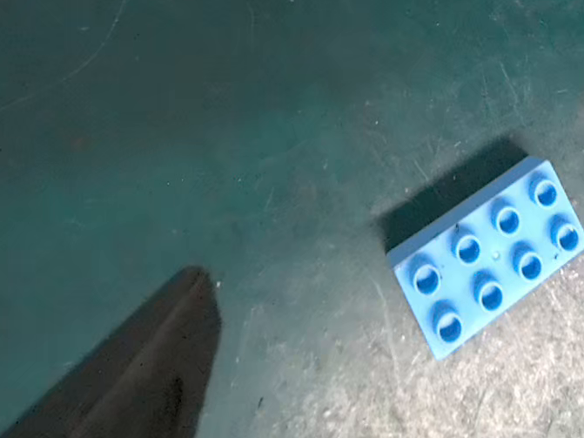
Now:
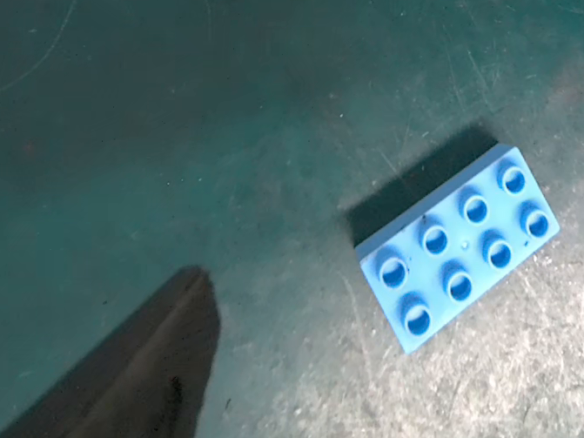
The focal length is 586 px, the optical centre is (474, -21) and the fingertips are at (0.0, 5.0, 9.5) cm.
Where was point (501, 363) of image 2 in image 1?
[526, 375]
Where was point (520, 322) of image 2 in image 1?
[545, 335]
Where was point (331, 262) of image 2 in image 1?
[363, 266]
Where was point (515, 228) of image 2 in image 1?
[546, 241]
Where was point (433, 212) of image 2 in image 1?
[466, 221]
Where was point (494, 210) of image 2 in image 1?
[526, 222]
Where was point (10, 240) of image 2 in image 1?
[56, 232]
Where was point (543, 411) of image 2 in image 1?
[566, 424]
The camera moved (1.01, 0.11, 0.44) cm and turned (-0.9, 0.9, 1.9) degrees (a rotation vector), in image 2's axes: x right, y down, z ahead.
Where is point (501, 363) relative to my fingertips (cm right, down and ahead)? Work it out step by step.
Same point in image 1: (526, 375)
Lens distortion: small
With the camera's turn undone = (526, 375) rotated by (0.9, -0.9, -1.9) degrees = (529, 359)
Parallax in x = 529 - 501 = 28 px
Pixels from centre = 529 - 474 = 55 px
Depth = (focal length * move right - pixels from centre * move ahead) / parallax = (586 * 1.01 - 55 * 0.44) / 28 = (591.86 - 24.2) / 28 = 567.66 / 28 = 20.3 cm
Right of the camera: about 0.9 cm
Down from the camera: about 12.5 cm
From the fingertips = (right, down, depth) - fingertips = (0.9, 12.5, 20.3) - (0.0, 5.0, 9.5) = (0.9, 7.5, 10.8) cm
Between the fingers? no
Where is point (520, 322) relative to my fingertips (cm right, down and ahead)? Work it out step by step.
Same point in image 1: (545, 335)
Lens distortion: small
With the camera's turn undone = (545, 335) rotated by (0.9, -0.9, -1.9) degrees = (547, 319)
Parallax in x = 547 - 520 = 27 px
Pixels from centre = 547 - 474 = 73 px
Depth = (focal length * move right - pixels from centre * move ahead) / parallax = (586 * 1.01 - 73 * 0.44) / 27 = (591.86 - 32.12) / 27 = 559.74 / 27 = 20.7 cm
Right of the camera: about 1.6 cm
Down from the camera: about 11.4 cm
From the fingertips = (right, down, depth) - fingertips = (1.6, 11.4, 20.7) - (0.0, 5.0, 9.5) = (1.6, 6.4, 11.2) cm
Between the fingers? no
